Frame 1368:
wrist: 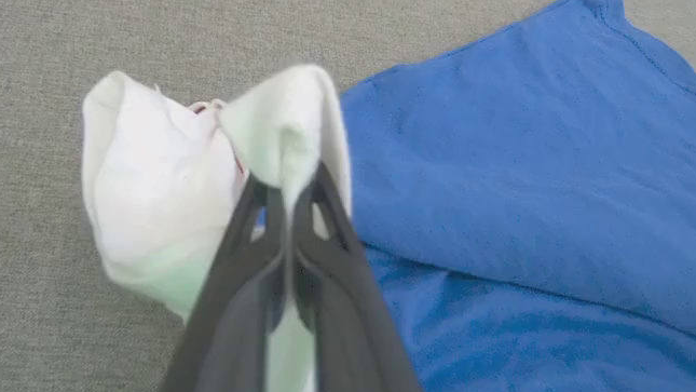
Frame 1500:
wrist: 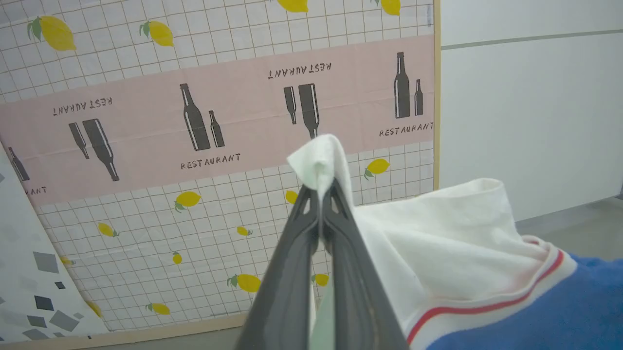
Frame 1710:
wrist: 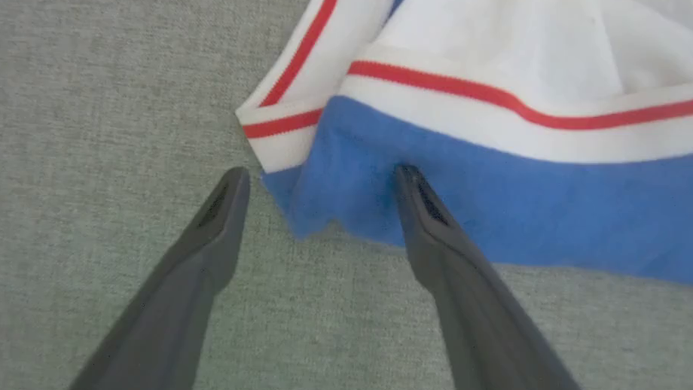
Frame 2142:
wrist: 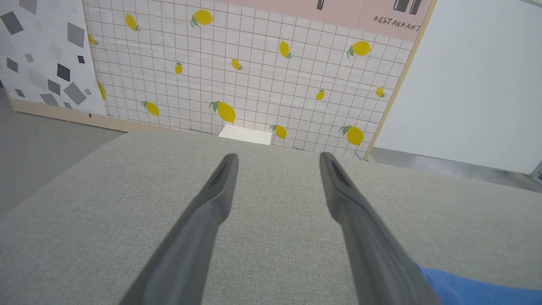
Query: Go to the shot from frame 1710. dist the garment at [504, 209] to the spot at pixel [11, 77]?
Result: About 0.167m
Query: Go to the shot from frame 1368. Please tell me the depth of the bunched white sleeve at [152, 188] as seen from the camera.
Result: About 0.117m
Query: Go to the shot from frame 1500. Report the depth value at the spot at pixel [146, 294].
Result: About 0.816m
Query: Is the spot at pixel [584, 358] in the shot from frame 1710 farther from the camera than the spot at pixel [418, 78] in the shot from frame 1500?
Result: No
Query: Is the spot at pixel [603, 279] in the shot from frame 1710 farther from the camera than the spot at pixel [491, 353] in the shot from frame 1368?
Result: No
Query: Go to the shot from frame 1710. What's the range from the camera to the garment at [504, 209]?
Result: About 0.116m
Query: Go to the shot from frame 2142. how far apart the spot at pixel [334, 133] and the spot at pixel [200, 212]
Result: About 0.935m
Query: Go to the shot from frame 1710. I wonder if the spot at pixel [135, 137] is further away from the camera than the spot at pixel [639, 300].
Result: No
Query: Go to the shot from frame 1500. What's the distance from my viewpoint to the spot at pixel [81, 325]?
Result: About 0.838m
